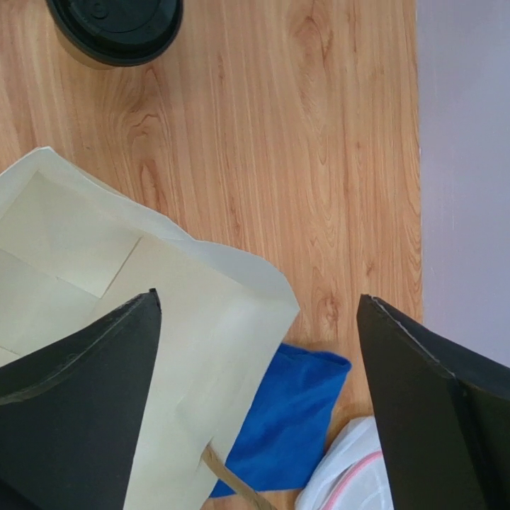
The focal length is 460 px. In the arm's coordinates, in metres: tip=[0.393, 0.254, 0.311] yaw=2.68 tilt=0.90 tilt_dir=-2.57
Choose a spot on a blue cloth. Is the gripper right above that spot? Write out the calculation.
Blue cloth: at (277, 450)
Spot straight below the gripper: (83, 234)
Gap right in the picture ≈ 0.179 m
Gap up in the picture ≈ -0.245 m
Picture right, in the arm's axes = (cos(yaw), sin(yaw)) = (cos(2.68), sin(2.68)) = (-0.895, 0.445)
Picture up, in the arm's axes = (-sin(yaw), cos(yaw)) = (-0.445, -0.895)
Move = gap right × picture right + gap up × picture up = 0.179 × (-0.895, 0.445) + (-0.245) × (-0.445, -0.895) = (-0.051, 0.299) m
Target = tip + move = (0.393, 0.254) + (-0.051, 0.299) = (0.342, 0.553) m
Length of the move = √((-0.051)² + 0.299²) = 0.303 m
Lined up (within 0.02 m)? 0.303 ≥ 0.02, so no
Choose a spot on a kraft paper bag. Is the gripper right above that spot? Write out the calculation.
Kraft paper bag: at (50, 250)
Spot straight below the gripper: (83, 234)
Gap right in the picture ≈ -0.026 m
Gap up in the picture ≈ -0.012 m
Picture right, in the arm's axes = (cos(yaw), sin(yaw)) = (cos(2.68), sin(2.68)) = (-0.895, 0.445)
Picture up, in the arm's axes = (-sin(yaw), cos(yaw)) = (-0.445, -0.895)
Move = gap right × picture right + gap up × picture up = -0.026 × (-0.895, 0.445) + (-0.012) × (-0.445, -0.895) = (0.029, -0.001) m
Target = tip + move = (0.393, 0.254) + (0.029, -0.001) = (0.422, 0.253) m
Length of the move = √(0.029² + (-0.001)²) = 0.029 m
Lined up (within 0.02 m)? 0.029 ≥ 0.02, so no
